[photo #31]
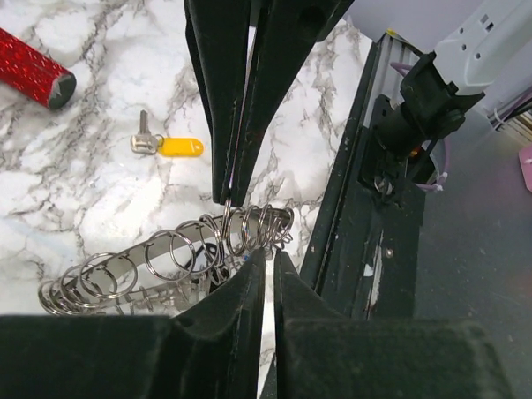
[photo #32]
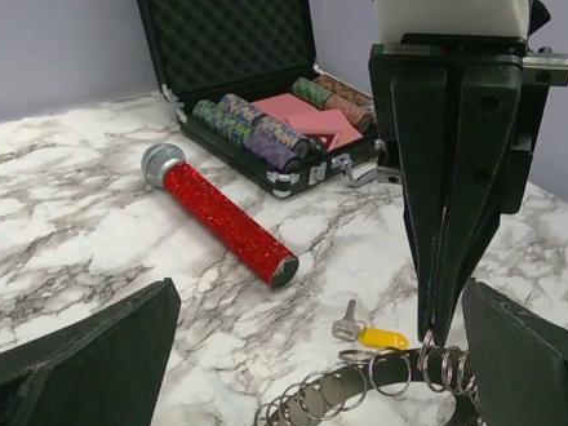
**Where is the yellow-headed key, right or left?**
Right.

